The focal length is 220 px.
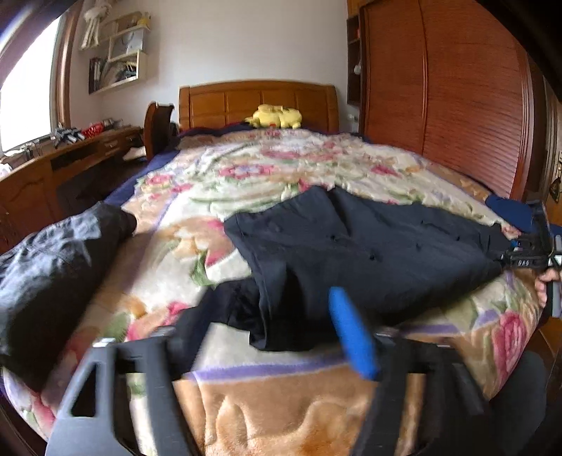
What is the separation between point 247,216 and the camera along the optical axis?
13.44 inches

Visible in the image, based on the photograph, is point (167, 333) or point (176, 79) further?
point (176, 79)

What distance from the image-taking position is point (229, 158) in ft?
2.954

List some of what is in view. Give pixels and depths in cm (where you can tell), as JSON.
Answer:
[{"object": "folded black garment", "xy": [351, 253]}, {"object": "floral blanket", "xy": [281, 168], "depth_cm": 73.6}, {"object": "wooden desk", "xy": [70, 165]}, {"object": "slatted wardrobe", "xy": [457, 105]}, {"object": "headboard", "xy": [256, 102], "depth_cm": 162.6}]

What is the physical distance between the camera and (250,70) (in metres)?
1.531

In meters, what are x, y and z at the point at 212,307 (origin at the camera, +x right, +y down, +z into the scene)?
(-0.031, 0.035, 0.099)

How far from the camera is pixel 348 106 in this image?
1.839 m

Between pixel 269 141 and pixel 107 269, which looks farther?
pixel 269 141

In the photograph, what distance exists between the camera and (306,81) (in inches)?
65.41

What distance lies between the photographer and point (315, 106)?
5.656 ft

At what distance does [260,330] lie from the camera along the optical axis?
5.47 inches

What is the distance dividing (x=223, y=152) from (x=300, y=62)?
141.6cm

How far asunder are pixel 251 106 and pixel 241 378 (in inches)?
76.61

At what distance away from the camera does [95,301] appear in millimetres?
210

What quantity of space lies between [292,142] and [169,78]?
1.343 metres

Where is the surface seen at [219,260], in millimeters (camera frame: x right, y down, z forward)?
(-83, 35, 308)

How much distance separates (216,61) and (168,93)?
0.526 m

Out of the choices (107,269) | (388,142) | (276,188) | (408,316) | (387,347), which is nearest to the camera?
(387,347)
